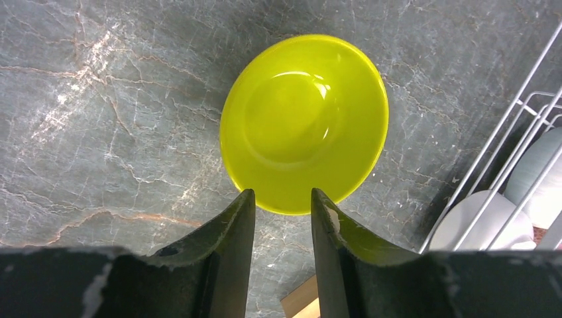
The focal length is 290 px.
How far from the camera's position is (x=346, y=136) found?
218 mm

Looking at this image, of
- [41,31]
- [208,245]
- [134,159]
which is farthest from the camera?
[134,159]

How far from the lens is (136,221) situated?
0.691ft

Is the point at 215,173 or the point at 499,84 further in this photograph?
the point at 499,84

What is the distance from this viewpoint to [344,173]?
0.691 feet

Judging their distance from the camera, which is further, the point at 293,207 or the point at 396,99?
the point at 396,99

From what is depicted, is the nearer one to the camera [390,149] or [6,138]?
[6,138]

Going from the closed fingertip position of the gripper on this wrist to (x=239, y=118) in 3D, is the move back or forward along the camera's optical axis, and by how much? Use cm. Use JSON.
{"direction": "forward", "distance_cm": 4.5}

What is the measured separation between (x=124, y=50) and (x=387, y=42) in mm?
190

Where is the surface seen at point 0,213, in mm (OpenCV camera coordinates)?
(-178, 34, 178)

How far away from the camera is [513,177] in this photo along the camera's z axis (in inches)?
12.24

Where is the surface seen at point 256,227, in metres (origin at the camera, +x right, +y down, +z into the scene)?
(-0.026, 0.059, 0.250)

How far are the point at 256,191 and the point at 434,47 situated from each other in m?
0.200

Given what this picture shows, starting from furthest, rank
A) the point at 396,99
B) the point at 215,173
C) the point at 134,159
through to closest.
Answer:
the point at 396,99 > the point at 215,173 > the point at 134,159

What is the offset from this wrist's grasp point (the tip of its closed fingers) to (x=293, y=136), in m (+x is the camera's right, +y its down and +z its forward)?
(0.008, -0.036, 0.073)

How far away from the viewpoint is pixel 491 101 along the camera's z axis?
0.298m

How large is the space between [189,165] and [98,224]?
76mm

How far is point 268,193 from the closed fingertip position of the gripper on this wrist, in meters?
0.045

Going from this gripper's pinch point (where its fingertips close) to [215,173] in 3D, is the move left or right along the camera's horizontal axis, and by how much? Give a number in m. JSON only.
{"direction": "left", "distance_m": 0.052}

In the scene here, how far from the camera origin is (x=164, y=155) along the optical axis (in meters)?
0.200

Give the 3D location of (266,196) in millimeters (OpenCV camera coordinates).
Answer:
(-13, 24, 190)

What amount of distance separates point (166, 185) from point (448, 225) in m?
0.269

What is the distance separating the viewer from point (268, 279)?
278 millimetres

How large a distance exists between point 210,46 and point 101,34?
0.061 meters

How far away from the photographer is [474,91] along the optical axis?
0.284 meters

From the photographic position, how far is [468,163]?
12.68 inches

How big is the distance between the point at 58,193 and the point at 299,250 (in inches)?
7.79
